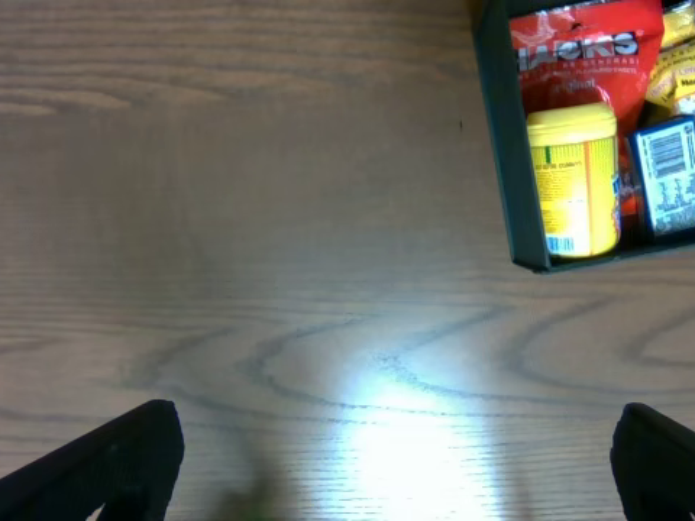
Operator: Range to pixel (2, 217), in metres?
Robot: Around 0.403 m
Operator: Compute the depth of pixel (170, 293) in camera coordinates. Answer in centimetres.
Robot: Around 39.2 cm
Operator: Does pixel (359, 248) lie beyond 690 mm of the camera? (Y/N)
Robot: N
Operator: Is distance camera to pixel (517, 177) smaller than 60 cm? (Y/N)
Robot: Y
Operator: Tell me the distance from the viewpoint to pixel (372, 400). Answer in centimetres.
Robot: Around 38.1 cm
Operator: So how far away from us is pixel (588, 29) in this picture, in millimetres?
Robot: Around 302 mm
